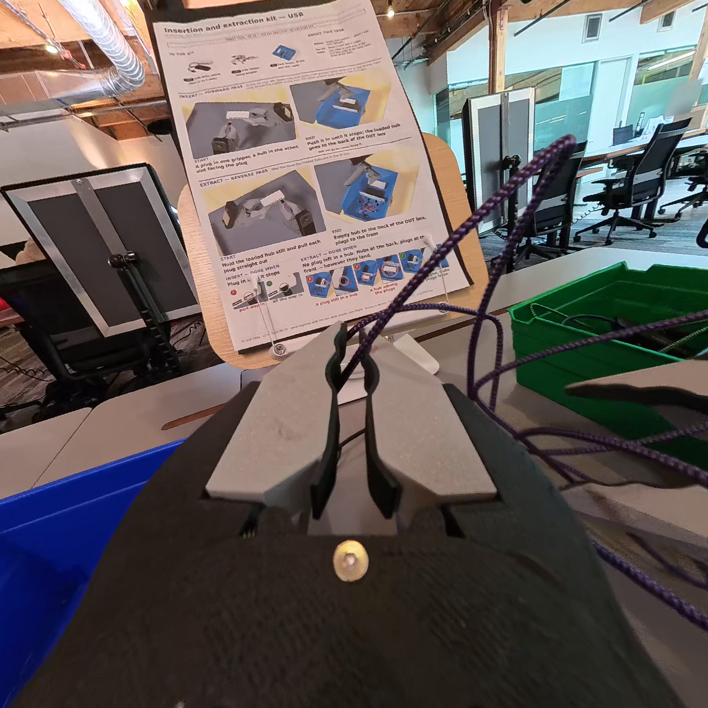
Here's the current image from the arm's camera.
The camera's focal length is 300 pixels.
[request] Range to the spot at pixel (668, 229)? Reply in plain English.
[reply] The camera sees the spot at pixel (668, 229) at a depth of 124.6 inches.
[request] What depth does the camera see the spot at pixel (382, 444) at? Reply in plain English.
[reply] In camera coordinates, the spot at pixel (382, 444) has a depth of 2.9 inches.
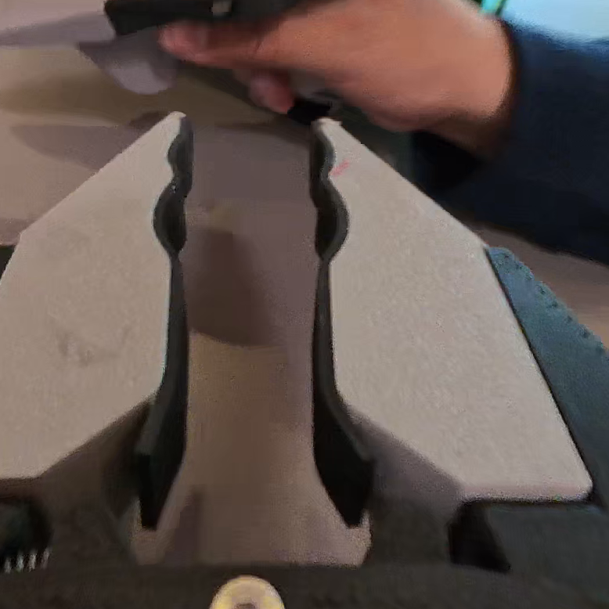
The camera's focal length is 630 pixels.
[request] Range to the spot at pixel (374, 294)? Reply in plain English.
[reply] The camera sees the spot at pixel (374, 294) at a depth of 3.5 inches.
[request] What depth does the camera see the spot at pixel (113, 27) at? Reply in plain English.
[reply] In camera coordinates, the spot at pixel (113, 27) has a depth of 7.3 inches.
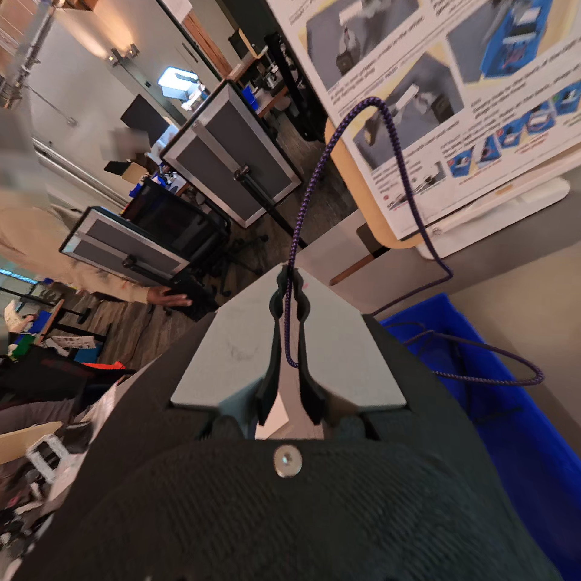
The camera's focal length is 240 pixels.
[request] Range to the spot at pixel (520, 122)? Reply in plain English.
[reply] The camera sees the spot at pixel (520, 122) at a depth of 11.7 inches.
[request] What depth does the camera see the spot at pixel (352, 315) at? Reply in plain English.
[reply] In camera coordinates, the spot at pixel (352, 315) has a depth of 3.7 inches.
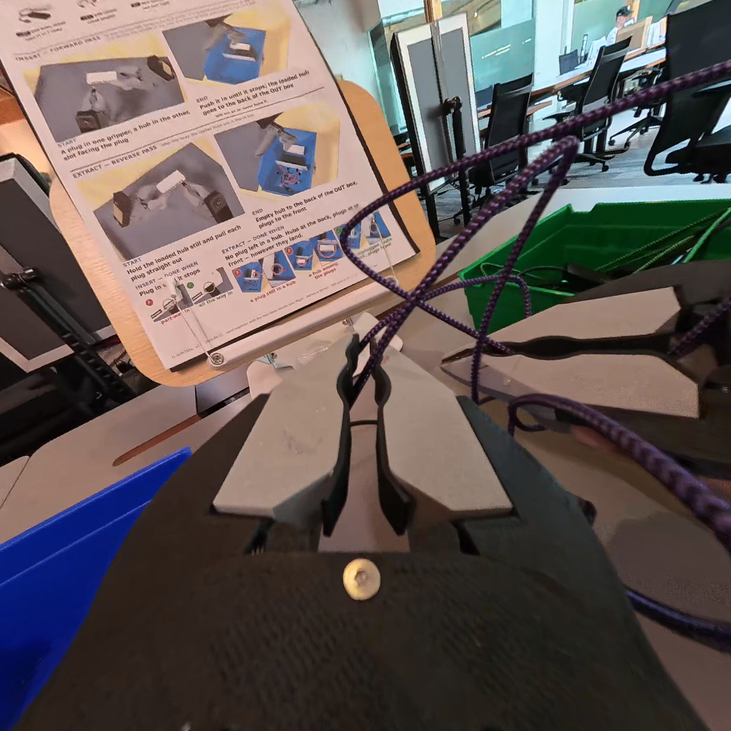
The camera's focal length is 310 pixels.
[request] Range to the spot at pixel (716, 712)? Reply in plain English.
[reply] The camera sees the spot at pixel (716, 712) at a depth of 5.5 inches.
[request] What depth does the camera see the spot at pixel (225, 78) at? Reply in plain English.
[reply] In camera coordinates, the spot at pixel (225, 78) has a depth of 12.2 inches.
